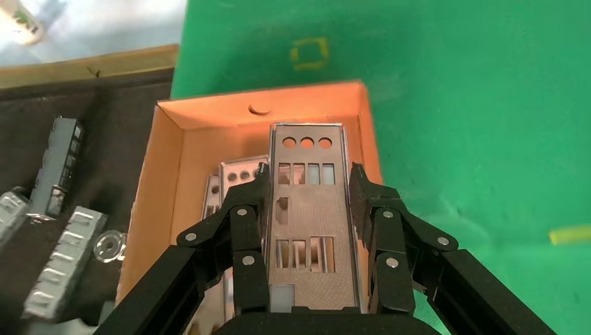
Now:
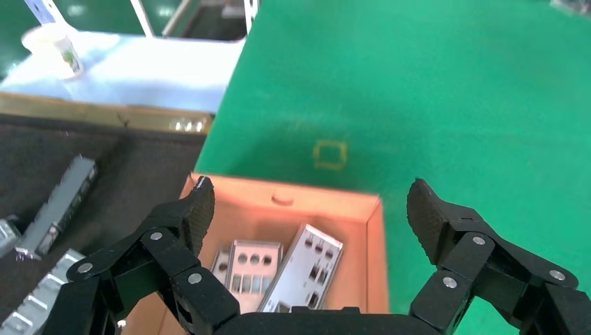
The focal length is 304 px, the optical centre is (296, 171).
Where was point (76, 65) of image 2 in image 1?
[33, 25]
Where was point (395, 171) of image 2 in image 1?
[384, 55]
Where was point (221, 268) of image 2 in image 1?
[213, 191]
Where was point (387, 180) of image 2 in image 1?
[376, 67]
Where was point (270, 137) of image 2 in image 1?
[242, 49]
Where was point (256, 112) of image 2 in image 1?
[222, 26]
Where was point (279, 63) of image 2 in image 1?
out of view
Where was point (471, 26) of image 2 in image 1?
out of view
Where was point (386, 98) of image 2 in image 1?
out of view
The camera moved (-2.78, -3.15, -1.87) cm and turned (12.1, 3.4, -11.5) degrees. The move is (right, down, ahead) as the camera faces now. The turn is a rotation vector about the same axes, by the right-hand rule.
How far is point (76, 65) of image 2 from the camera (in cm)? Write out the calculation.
In image 1: (33, 25)
Lens distortion: small
Corrected for the turn = (33, 25) rotated by (-12.1, -3.4, 11.5) degrees = (54, 45)
Disparity in x = 54 − 76 = -22 px
Pixels from centre = 54 − 296 = -242 px
Depth = (focal length × move right − pixels from centre × move ahead) / disparity = (304 × (-2.78) − (-242) × (-1.87)) / (-22) = (-845.12 − 452.54) / (-22) = -1297.66 / (-22) = 59.0 cm
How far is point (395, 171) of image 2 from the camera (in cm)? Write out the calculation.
In image 1: (384, 55)
Lens distortion: small
Corrected for the turn = (384, 55) rotated by (-12.1, -3.4, 11.5) degrees = (375, 141)
Disparity in y = 141 − 171 = -30 px
Pixels from centre = 141 − 171 = -30 px
Depth = (focal length × move down − pixels from centre × move ahead) / disparity = (304 × (-3.15) − (-30) × (-1.87)) / (-30) = (-957.6 − 56.1) / (-30) = -1013.7 / (-30) = 33.8 cm
